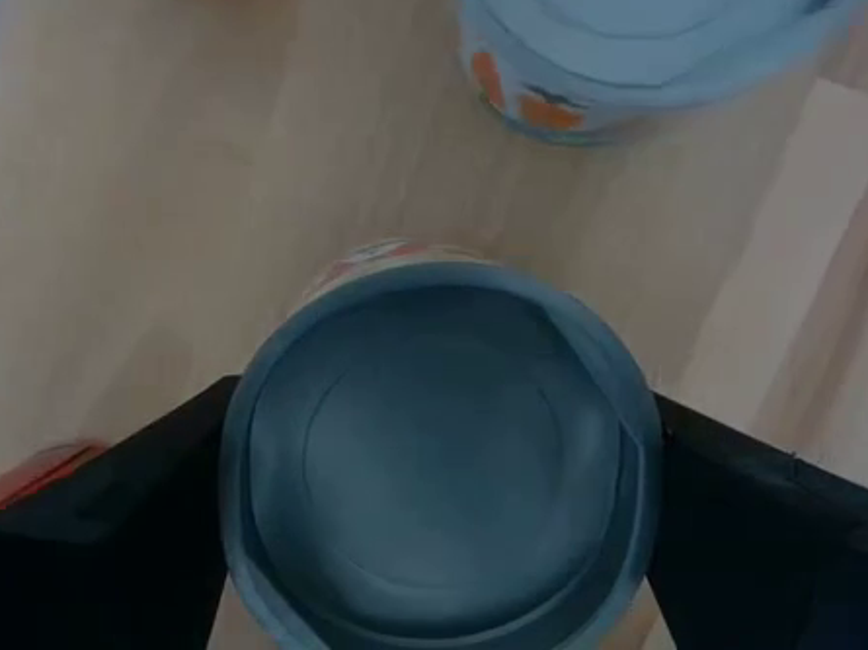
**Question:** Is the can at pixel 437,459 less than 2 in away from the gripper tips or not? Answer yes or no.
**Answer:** Yes

